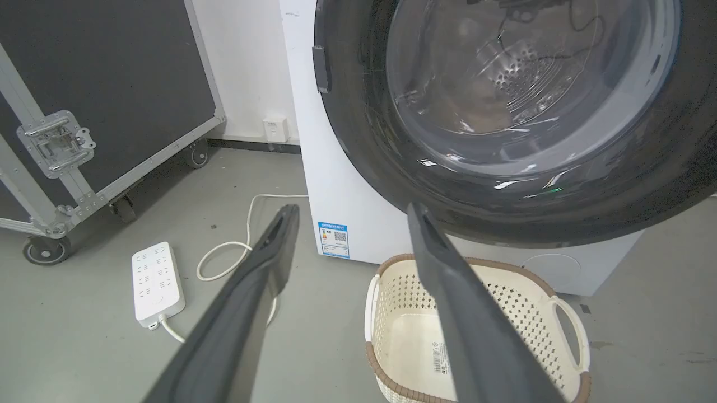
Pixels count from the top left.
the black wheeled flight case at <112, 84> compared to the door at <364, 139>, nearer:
door
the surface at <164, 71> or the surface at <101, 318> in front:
surface at <101, 318>
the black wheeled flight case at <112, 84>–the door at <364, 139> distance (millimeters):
750
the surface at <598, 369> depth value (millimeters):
480
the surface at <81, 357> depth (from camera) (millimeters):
533
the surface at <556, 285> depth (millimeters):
565
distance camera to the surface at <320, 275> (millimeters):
673
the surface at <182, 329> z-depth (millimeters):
576
